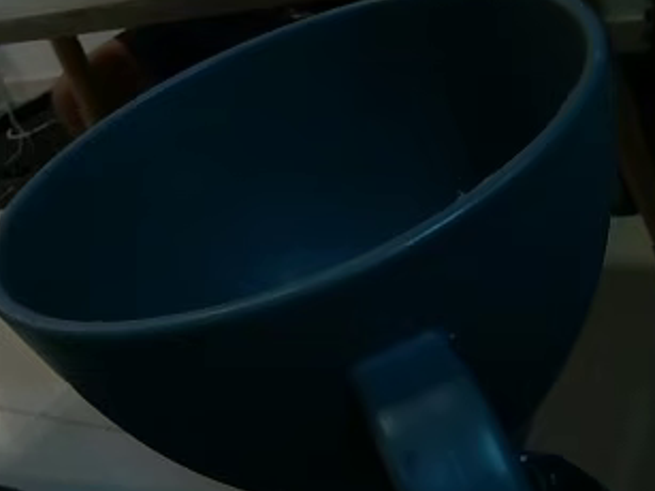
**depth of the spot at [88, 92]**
150.0cm

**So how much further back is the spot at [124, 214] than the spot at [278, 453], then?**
6.4cm

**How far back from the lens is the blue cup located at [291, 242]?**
18.6cm

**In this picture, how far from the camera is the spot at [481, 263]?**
9.1cm

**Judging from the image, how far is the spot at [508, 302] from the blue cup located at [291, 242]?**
9.4cm

